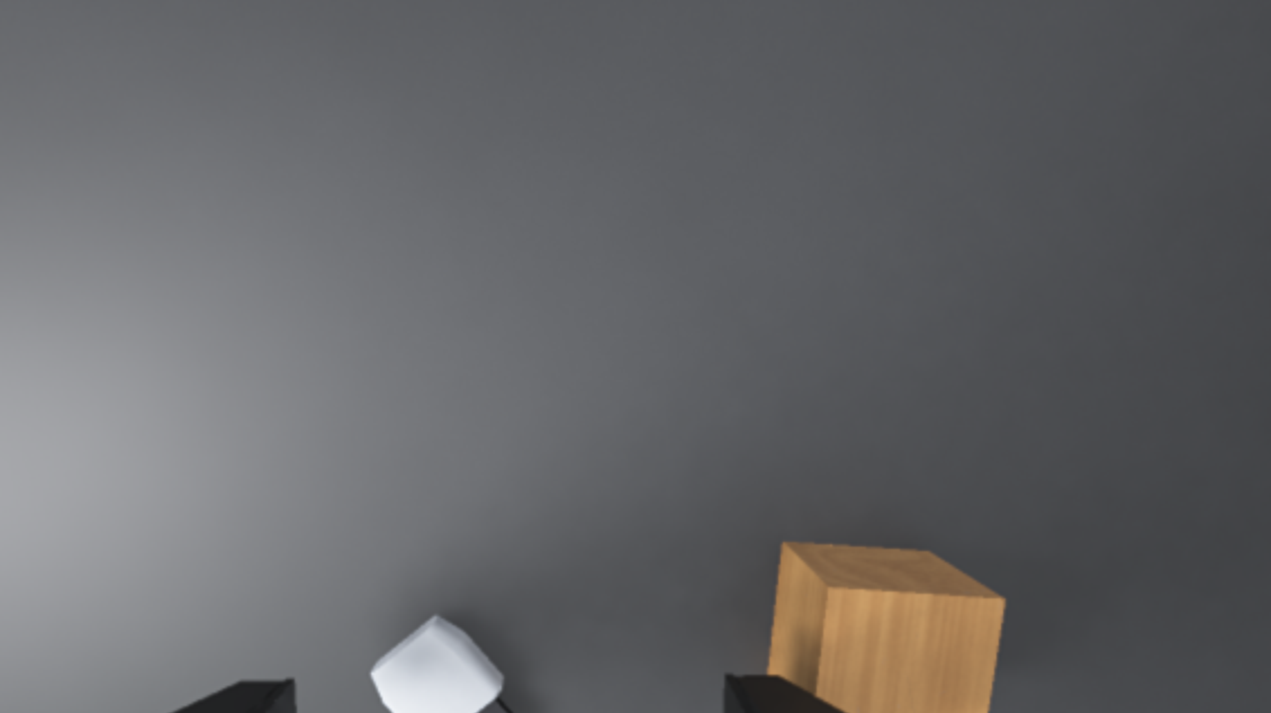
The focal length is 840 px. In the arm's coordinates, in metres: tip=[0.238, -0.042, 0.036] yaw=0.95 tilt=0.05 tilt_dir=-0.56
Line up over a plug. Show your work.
Plug: pixel (446, 693)
Going straight down, the gripper lands at: (517, 650)
Error right in the picture ≈ -0.012 m
Error up in the picture ≈ -0.005 m
Picture right, in the arm's axes = (cos(yaw), sin(yaw)) = (cos(0.95), sin(0.95)) = (0.582, 0.813)
Picture up, in the arm's axes = (-sin(yaw), cos(yaw)) = (-0.813, 0.582)
Move = error right × picture right + error up × picture up = -0.012 × (0.582, 0.813) + (-0.005) × (-0.813, 0.582) = (-0.003, -0.013) m
Target = tip + move = (0.238, -0.042) + (-0.003, -0.013) = (0.235, -0.055) m
Distance to move = √((-0.003)² + (-0.013)²) = 0.013 m
Lined up already (within 0.02 m)? 0.013 < 0.02, so yes
